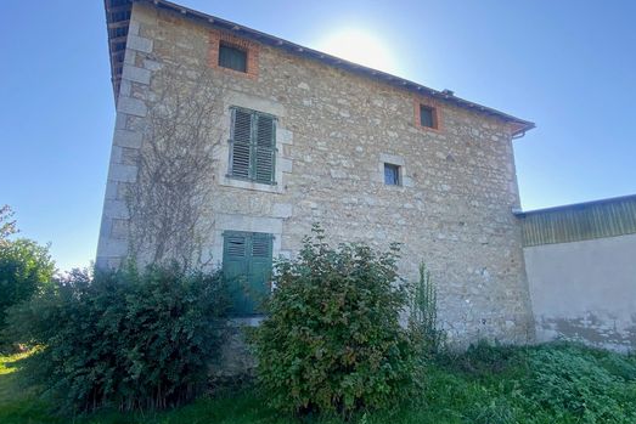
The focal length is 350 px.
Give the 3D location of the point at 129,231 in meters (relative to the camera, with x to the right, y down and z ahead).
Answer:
(-2.89, 0.30, 5.48)

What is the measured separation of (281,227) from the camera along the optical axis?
651cm

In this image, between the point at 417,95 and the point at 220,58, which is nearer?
the point at 220,58

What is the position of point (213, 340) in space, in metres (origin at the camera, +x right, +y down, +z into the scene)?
(-1.43, 1.77, 4.86)

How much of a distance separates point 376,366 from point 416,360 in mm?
682

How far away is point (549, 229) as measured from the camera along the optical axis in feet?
29.2

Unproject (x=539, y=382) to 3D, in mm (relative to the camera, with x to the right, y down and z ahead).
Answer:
(3195, 2457, 4992)

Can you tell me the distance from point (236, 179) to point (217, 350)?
2.89m

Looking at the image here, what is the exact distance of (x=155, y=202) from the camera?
572cm

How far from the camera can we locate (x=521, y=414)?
4135 millimetres

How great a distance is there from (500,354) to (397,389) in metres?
4.68

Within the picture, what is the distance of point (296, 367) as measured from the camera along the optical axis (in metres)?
3.84

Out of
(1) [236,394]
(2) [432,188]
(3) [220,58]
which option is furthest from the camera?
(2) [432,188]

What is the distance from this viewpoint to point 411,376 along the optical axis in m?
3.93

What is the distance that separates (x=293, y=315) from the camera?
4.18 m

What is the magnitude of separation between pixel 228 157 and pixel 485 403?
5.45m

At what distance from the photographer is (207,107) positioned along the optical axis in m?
6.42

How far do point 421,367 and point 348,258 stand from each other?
61.9 inches

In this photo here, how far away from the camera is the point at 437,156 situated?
8.83 metres

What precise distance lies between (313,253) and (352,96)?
4.82 meters

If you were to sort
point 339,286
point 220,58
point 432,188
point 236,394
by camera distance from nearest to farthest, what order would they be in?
point 339,286
point 236,394
point 220,58
point 432,188

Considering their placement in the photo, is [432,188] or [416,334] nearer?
[416,334]

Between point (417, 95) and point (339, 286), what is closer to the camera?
point (339, 286)
